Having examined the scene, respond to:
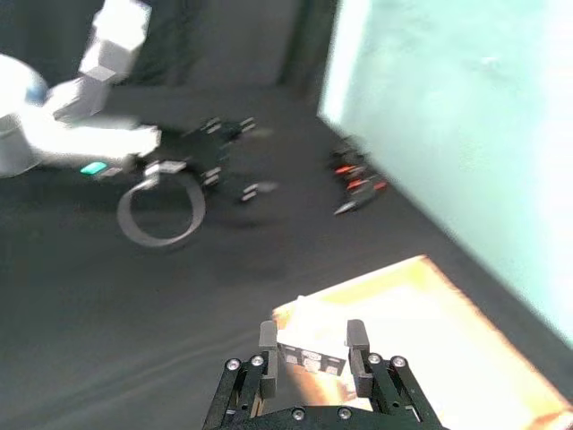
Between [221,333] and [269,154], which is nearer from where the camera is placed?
[221,333]

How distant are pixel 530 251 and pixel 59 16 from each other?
1.039 meters

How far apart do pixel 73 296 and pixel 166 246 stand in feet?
0.356

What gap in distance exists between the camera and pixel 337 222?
1.681 feet

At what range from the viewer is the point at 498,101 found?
705mm

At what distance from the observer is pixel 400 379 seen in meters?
0.130

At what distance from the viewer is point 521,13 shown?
64.4 centimetres

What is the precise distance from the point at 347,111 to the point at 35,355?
1028mm

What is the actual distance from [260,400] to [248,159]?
49.2 centimetres

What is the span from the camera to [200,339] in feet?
1.116

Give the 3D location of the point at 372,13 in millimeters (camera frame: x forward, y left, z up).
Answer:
(955, -235, 551)

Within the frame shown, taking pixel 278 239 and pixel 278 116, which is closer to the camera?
pixel 278 239

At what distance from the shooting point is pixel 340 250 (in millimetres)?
470

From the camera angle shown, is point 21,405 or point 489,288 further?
point 489,288

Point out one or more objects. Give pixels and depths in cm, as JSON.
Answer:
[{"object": "angle iron", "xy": [312, 351], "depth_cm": 14.8}]

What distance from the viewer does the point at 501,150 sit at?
71.6 cm

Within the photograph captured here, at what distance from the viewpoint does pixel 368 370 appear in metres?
0.139

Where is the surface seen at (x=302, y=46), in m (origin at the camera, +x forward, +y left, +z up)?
(0.927, -0.043, 0.448)
